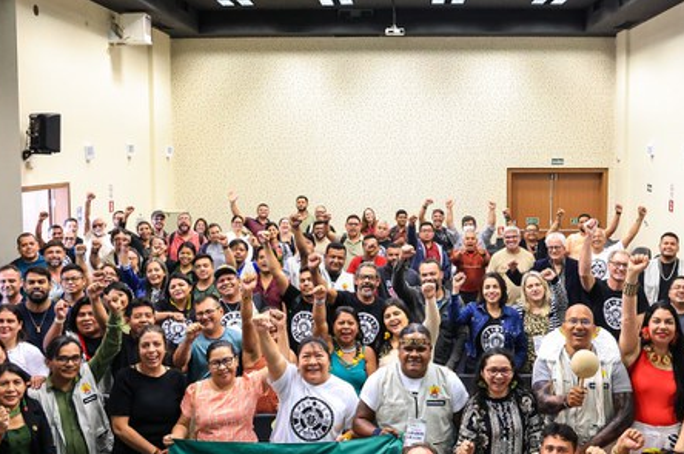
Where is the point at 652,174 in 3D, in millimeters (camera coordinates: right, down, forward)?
(5325, -899, 13674)

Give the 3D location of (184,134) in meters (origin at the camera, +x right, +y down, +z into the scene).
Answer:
(-3.12, -1.84, 16.36)

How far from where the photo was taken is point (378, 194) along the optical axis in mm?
16165

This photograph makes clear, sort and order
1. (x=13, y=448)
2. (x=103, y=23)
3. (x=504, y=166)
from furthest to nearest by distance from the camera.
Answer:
1. (x=504, y=166)
2. (x=103, y=23)
3. (x=13, y=448)

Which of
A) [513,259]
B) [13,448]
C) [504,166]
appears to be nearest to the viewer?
[13,448]

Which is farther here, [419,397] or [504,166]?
[504,166]

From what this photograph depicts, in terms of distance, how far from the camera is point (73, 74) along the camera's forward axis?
11921mm

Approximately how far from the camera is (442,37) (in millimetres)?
15765

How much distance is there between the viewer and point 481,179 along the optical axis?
52.5 ft

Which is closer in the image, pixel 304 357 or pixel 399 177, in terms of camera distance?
pixel 304 357

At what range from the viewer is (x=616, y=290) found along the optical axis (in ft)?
20.2

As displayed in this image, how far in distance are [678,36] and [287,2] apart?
668 centimetres

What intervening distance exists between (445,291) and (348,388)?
2.66 metres

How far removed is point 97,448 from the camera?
468 centimetres

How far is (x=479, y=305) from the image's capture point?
19.6ft

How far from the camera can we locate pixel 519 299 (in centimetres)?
662

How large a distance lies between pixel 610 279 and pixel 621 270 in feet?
0.46

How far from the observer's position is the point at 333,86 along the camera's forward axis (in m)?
16.0

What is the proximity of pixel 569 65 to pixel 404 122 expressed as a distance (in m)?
3.44

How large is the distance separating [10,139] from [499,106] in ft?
32.2

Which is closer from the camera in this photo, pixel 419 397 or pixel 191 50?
pixel 419 397

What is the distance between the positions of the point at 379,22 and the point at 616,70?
4.76 m

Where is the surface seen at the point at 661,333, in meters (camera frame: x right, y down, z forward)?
(1.81, 0.60, 4.52)
